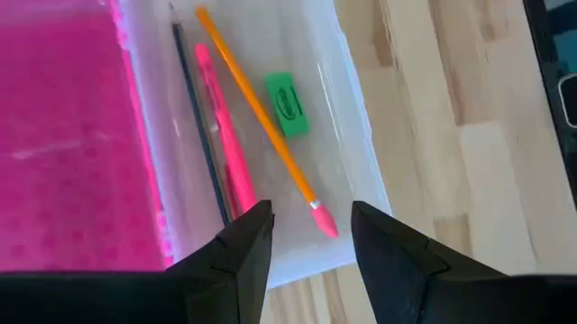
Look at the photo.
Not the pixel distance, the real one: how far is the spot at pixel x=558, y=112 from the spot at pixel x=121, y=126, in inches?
13.8in.
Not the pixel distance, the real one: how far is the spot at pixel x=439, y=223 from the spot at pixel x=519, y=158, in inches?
3.8in.
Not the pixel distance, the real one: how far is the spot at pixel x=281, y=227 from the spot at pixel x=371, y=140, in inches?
3.7in.
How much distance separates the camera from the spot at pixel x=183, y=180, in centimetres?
19.9cm.
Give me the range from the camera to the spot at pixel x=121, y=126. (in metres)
0.195m.
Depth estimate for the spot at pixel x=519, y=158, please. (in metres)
0.246m.
